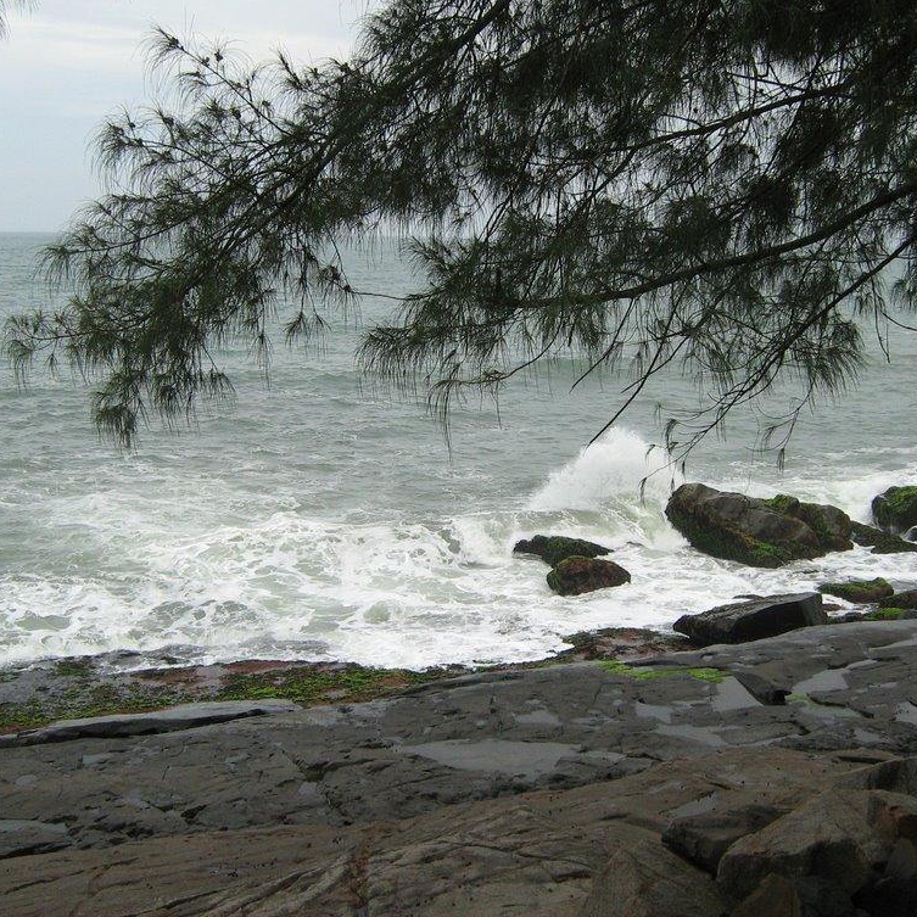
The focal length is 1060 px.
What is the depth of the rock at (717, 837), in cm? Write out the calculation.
Edges: (698, 868), (771, 805)
Physical span ≈ 27.2 cm
Span in the image = √((771 - 698)² + (868 - 805)²) = 96 px
Distance = focal length × physical span / span in the image = 1060 × 27.2 / 96 = 300.3 cm
